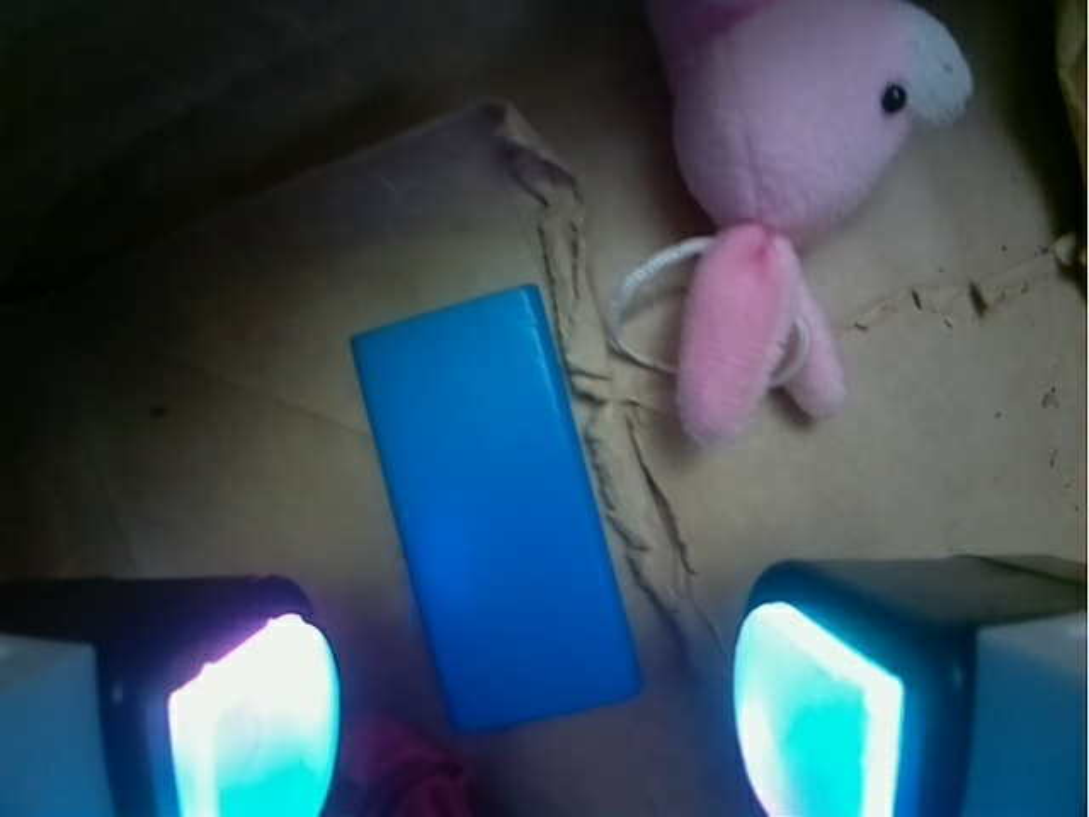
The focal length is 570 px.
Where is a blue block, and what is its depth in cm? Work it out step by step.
Pixel: (496, 530)
Edge pixels: (442, 309), (549, 717)
Apparent size = √((549 − 442)² + (717 − 309)²) = 422 px
Actual size ≈ 7.9 cm
Depth = focal length × actual size ÷ apparent size = 570 × 7.9 ÷ 422 = 10.7 cm
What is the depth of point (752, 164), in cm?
9.0
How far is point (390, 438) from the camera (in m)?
0.107
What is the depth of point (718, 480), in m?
0.118
